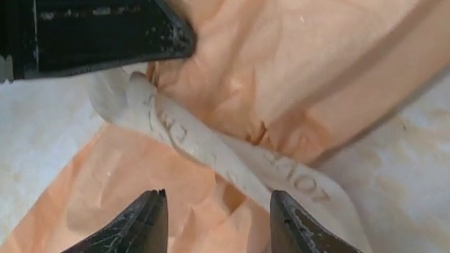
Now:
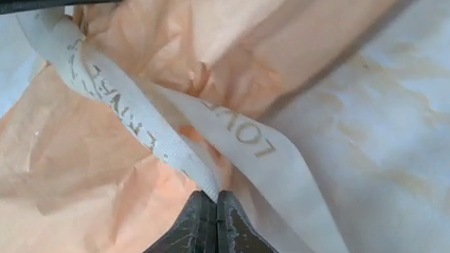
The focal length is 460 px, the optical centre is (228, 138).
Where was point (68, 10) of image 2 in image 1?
[142, 66]
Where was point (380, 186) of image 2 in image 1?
[414, 241]
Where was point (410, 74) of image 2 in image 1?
[446, 138]
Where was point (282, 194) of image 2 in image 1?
hidden
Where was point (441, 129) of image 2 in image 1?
out of view
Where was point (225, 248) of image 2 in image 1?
on the gripper
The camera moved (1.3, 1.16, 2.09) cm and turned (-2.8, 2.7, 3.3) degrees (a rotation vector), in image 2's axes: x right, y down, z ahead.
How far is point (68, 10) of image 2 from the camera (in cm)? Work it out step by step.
Match in image 1: (142, 66)
Lens distortion: small
With the camera's turn undone = (142, 66) rotated by (2.8, -2.7, -3.3) degrees = (114, 48)
Parallax in x = 114 - 68 = 46 px
Pixels from centre = 114 - 228 = -114 px
Depth = (focal length · move right - pixels from centre · move ahead) / parallax = (460 · 1.3 - (-114) · 2.09) / 46 = (598 - (-238.26)) / 46 = 836.26 / 46 = 18.2 cm
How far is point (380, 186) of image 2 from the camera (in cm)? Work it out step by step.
Match in image 1: (414, 241)
Lens distortion: small
With the camera's turn undone = (414, 241) rotated by (2.8, -2.7, -3.3) degrees = (392, 206)
Parallax in y = 206 - 186 = 20 px
Pixels from centre = 206 - 138 = 68 px
Depth = (focal length · move down - pixels from centre · move ahead) / parallax = (460 · 1.16 - 68 · 2.09) / 20 = (533.6 - 142.12) / 20 = 391.48 / 20 = 19.6 cm
